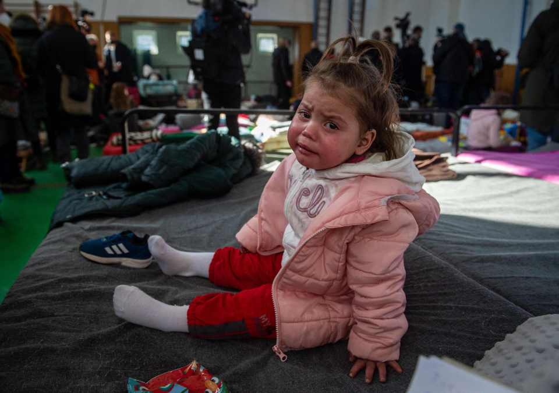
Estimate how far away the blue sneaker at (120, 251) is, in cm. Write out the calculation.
Edge pixels: (79, 247), (152, 257)
Real size across the view: about 26.2 cm
Apparent size = sqrt((152 - 79)^2 + (257 - 247)^2) = 74 px
Focal length: about 420 px
Distance = focal length * real size / apparent size = 420 * 26.2 / 74 = 148.7 cm
